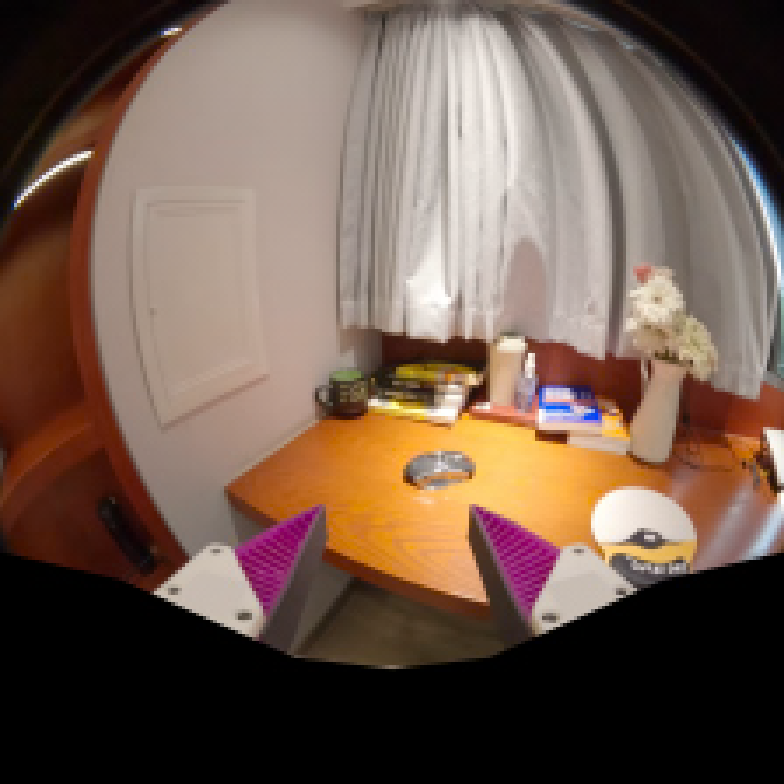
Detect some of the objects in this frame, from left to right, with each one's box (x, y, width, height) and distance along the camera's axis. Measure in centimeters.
- dark mug: [315, 371, 53, 45], 69.1 cm
- yellow book: [368, 396, 98, 28], 69.3 cm
- beige cylindrical container: [490, 336, 38, 70], 64.9 cm
- clear spray bottle: [514, 354, 25, 59], 62.9 cm
- blue book: [539, 385, 63, 49], 61.3 cm
- yellow book: [567, 396, 63, 59], 51.2 cm

